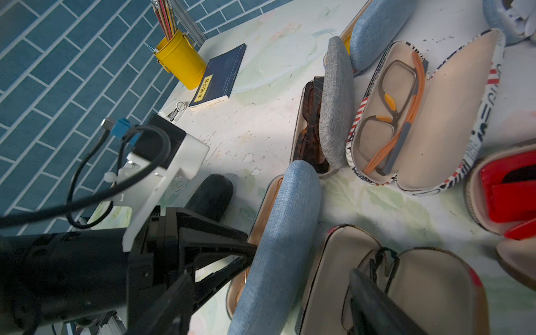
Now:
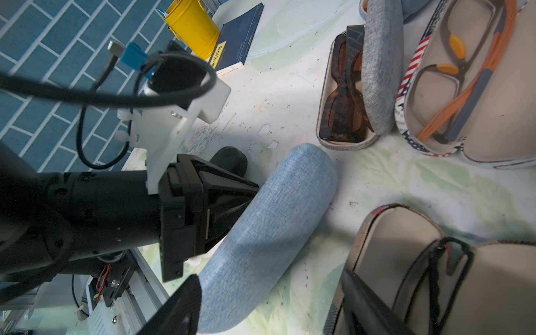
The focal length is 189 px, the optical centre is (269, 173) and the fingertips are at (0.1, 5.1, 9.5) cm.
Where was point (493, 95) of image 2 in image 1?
[414, 140]
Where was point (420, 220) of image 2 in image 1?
[364, 235]
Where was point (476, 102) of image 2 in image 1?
[402, 145]
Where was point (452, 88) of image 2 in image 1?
[390, 132]
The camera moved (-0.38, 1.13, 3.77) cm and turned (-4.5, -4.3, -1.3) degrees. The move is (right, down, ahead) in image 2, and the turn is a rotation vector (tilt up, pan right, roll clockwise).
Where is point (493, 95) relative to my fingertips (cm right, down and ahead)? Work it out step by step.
In image 1: (414, 140)
Lens distortion: small
With the camera's turn undone = (414, 140) rotated by (4.5, 4.3, 1.3) degrees = (442, 126)
Parallax in x = 442 − 493 = -51 px
Pixels from centre = 442 − 269 = 173 px
Depth = (focal length × move right − pixels from centre × move ahead) ÷ parallax = (189 × (-0.38) − 173 × 3.77) ÷ (-51) = (-71.82 − 652.21) ÷ (-51) = -724.03 ÷ (-51) = 14.2 cm
Right of the camera ≈ 16.9 cm
Down from the camera ≈ -5.5 cm
Offset = (right, down, depth) − fingertips = (16.9, -5.5, 14.2) − (0.1, 5.1, 9.5) = (16.8, -10.6, 4.7) cm
Between the fingers? no
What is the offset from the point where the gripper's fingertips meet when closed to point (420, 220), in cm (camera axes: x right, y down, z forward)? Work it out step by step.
In image 1: (364, 235)
Lens distortion: small
With the camera's turn undone = (364, 235) rotated by (4.5, 4.3, 1.3) degrees = (379, 223)
Parallax in x = 379 − 420 = -41 px
Pixels from centre = 379 − 269 = 110 px
Depth = (focal length × move right − pixels from centre × move ahead) ÷ parallax = (189 × (-0.38) − 110 × 3.77) ÷ (-41) = (-71.82 − 414.7) ÷ (-41) = -486.52 ÷ (-41) = 11.9 cm
Right of the camera ≈ 9.5 cm
Down from the camera ≈ 2.8 cm
Offset = (right, down, depth) − fingertips = (9.5, 2.8, 11.9) − (0.1, 5.1, 9.5) = (9.4, -2.3, 2.4) cm
Between the fingers? no
